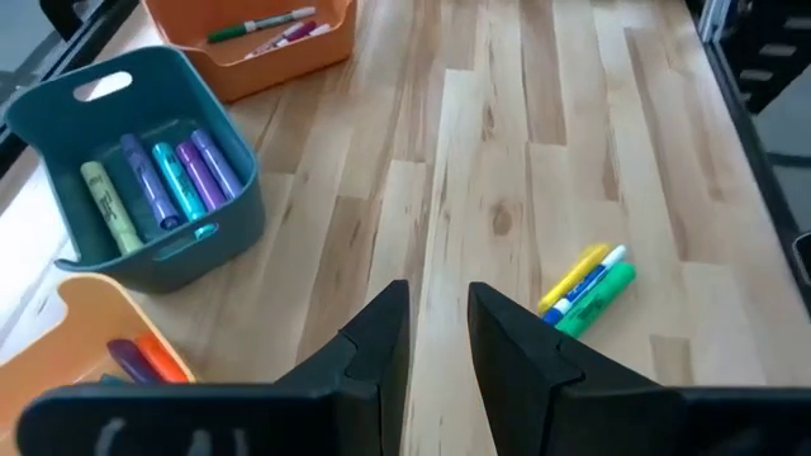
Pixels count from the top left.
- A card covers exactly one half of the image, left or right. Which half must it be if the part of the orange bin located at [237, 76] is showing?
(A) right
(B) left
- A
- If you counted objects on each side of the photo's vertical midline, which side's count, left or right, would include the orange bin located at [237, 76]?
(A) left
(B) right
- A
